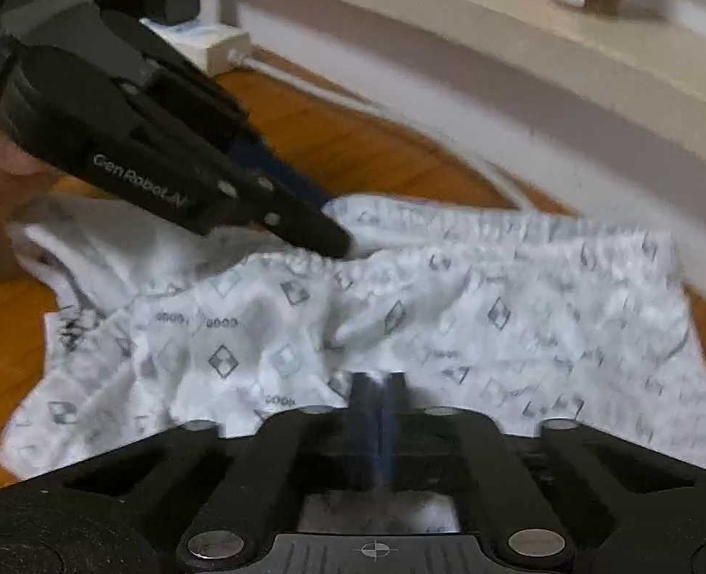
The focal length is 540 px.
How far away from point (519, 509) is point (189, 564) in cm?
4.0

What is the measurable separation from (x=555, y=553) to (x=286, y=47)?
0.471 metres

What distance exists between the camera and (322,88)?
1.396 feet

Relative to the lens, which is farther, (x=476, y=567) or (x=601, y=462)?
(x=601, y=462)

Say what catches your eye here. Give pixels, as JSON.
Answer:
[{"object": "fabric", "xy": [439, 308]}]

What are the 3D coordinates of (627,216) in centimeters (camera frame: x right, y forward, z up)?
(16.0, 28.8, 4.0)

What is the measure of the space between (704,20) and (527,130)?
5.57 inches

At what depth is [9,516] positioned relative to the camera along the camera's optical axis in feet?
0.183

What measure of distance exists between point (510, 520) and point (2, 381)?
0.263 m

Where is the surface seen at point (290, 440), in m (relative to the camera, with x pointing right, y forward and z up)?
(-0.010, 0.088, -0.025)

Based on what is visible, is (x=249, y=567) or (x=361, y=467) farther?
(x=361, y=467)

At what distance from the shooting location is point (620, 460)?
2.88 inches

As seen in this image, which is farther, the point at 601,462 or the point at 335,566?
the point at 601,462

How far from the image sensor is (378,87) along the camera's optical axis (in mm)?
392

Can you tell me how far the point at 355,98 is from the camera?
409mm

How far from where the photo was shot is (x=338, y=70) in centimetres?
41.6

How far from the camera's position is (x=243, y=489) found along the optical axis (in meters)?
0.070

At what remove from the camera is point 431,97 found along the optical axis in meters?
0.362
